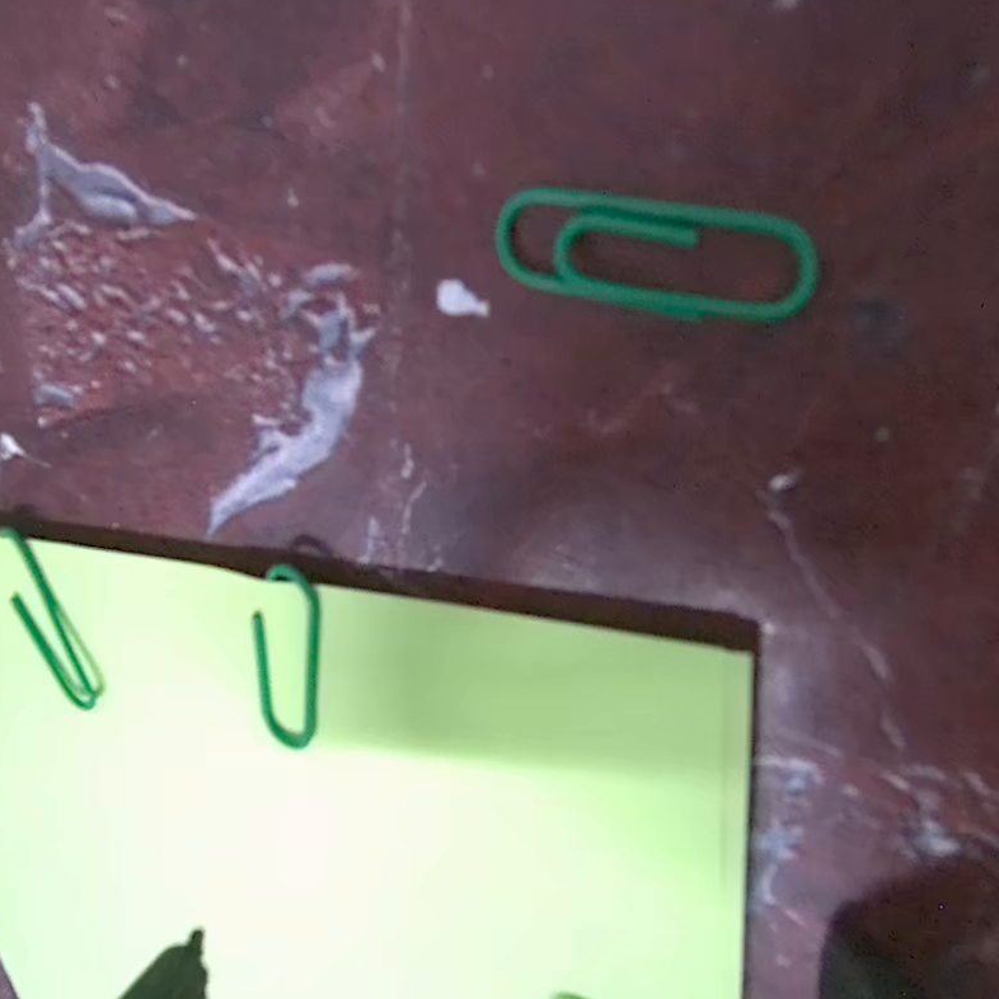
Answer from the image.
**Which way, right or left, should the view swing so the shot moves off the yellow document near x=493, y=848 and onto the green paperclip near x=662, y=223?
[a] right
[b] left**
a

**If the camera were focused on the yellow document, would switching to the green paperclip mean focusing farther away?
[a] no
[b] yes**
a

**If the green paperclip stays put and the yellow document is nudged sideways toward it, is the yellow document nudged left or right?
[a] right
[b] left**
a

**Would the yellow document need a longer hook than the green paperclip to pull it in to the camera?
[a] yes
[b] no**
a

